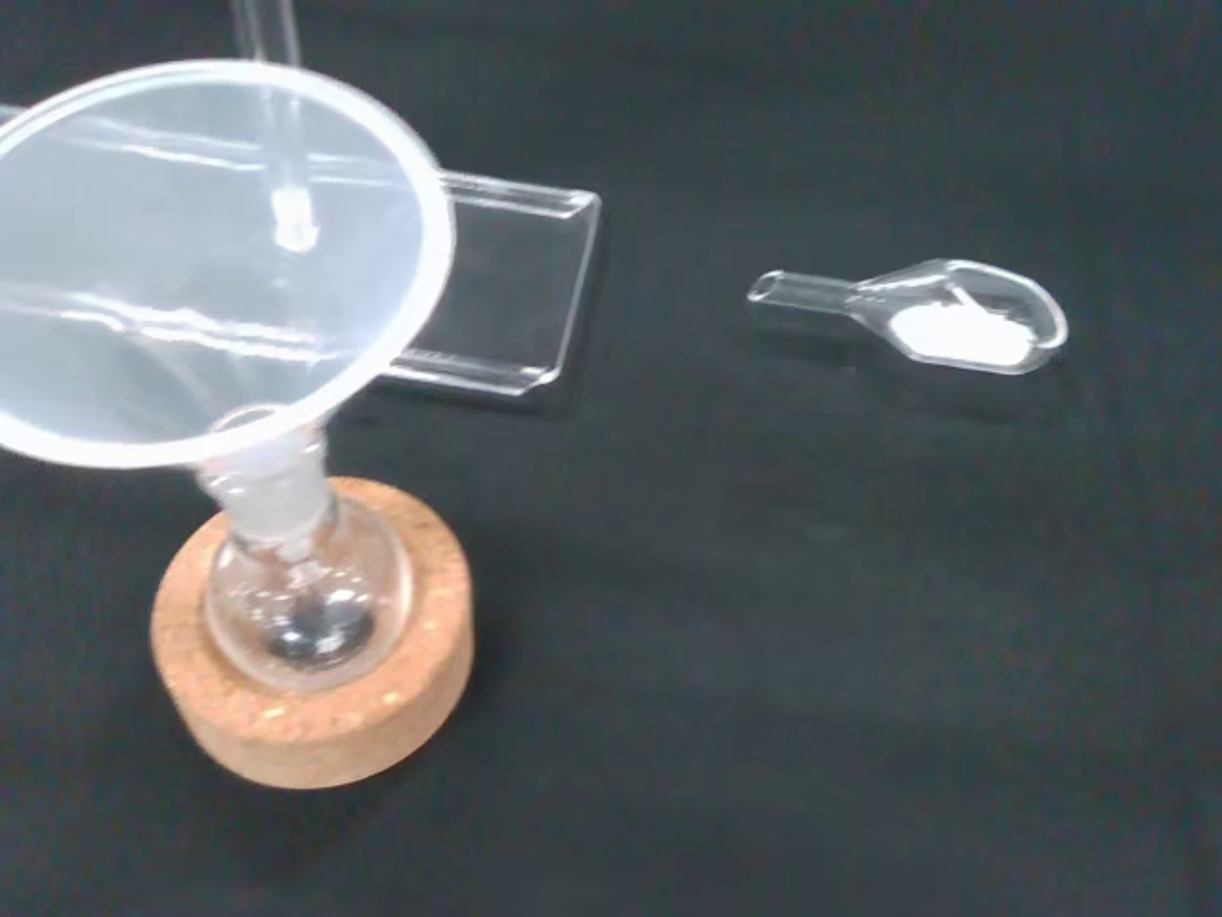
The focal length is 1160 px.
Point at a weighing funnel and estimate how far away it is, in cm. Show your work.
Position in the image: (955, 318)
Edge pixels: (752, 285), (1068, 330)
Size in the image = sqrt((1068 - 752)^2 + (330 - 285)^2) = 319 px
True size: about 10.9 cm
Depth = focal length * true size / size in the image = 1160 * 10.9 / 319 = 39.6 cm
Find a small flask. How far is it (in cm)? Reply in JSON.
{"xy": [308, 595], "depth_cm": 28.4}
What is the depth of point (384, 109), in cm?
48.1
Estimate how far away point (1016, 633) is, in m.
0.34
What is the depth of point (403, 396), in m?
0.39
